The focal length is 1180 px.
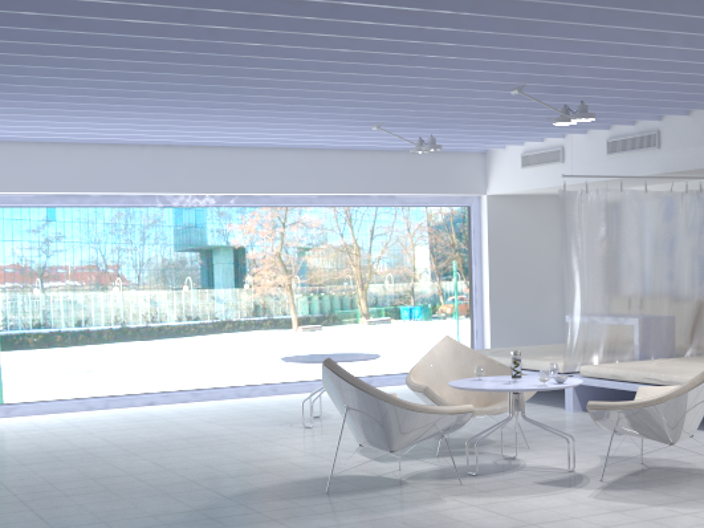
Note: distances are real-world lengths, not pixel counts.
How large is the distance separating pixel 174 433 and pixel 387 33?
4.24 metres

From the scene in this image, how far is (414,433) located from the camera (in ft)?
21.4

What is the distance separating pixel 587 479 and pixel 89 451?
12.0 feet

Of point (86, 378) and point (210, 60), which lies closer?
point (210, 60)

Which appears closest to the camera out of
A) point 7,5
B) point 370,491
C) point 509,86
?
point 7,5

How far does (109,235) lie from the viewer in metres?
12.7

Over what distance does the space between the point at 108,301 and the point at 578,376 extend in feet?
17.8

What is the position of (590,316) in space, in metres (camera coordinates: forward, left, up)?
(9.87, -2.02, -0.44)

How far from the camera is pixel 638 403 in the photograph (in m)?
6.39

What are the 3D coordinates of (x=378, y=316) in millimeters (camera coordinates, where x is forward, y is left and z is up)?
(14123, -321, -633)

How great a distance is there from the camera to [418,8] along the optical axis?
5.53 m

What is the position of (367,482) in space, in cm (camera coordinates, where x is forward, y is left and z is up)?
(686, -9, -128)

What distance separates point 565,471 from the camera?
6981 mm

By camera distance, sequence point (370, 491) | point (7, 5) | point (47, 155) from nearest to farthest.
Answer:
1. point (7, 5)
2. point (370, 491)
3. point (47, 155)

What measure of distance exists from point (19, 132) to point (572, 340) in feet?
16.5

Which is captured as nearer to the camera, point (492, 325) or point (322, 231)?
point (492, 325)

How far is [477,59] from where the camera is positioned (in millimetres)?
6902

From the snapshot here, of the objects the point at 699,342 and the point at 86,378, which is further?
the point at 86,378

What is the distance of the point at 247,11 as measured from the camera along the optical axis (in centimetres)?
553

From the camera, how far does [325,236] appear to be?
545 inches

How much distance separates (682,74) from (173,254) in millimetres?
6645

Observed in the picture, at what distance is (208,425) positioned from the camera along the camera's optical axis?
9.66 meters

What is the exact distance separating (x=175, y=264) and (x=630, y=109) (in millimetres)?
5585
